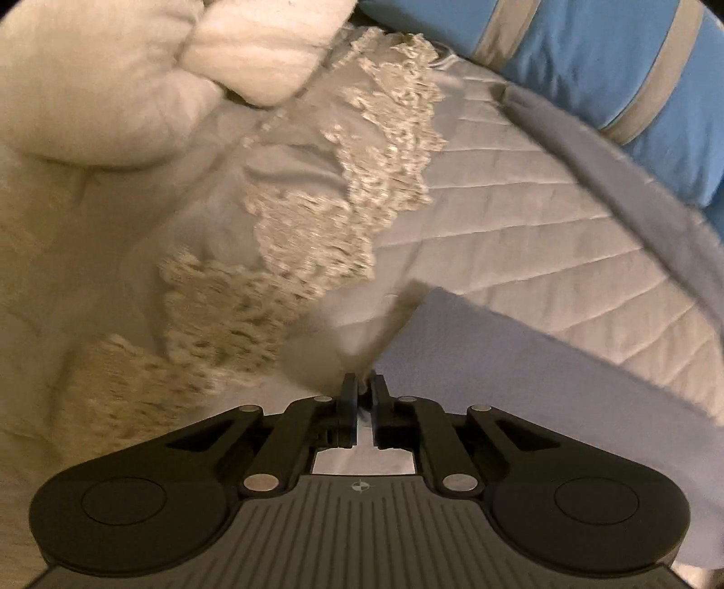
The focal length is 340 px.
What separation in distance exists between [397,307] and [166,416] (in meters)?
0.145

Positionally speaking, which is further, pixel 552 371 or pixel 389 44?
pixel 389 44

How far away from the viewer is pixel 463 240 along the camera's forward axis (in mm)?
224

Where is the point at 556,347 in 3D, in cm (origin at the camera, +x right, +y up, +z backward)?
(12.8, -2.7, -19.2)

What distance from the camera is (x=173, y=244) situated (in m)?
0.172

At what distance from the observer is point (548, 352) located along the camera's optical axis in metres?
0.190

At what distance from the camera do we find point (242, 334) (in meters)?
0.170

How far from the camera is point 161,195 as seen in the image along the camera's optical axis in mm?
219

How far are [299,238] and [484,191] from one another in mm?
156

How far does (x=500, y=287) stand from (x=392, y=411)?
0.484 feet

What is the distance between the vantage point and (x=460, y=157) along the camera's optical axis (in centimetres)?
26.2

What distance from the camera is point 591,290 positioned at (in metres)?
0.223

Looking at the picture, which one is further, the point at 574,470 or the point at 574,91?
the point at 574,91

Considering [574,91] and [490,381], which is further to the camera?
[574,91]

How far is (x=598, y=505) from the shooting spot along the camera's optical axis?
0.045 m

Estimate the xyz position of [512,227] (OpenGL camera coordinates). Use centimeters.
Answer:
(11.8, 6.0, -23.7)

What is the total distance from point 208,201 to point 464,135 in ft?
0.756

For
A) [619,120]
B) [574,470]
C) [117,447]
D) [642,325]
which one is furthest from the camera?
[619,120]

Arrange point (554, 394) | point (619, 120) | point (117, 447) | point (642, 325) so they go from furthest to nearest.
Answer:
point (619, 120) > point (642, 325) > point (554, 394) > point (117, 447)

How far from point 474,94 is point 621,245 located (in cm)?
22.5

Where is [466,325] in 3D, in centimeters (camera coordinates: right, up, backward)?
(6.2, -1.2, -19.0)

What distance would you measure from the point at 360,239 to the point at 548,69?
341mm

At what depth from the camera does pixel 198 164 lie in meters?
0.239
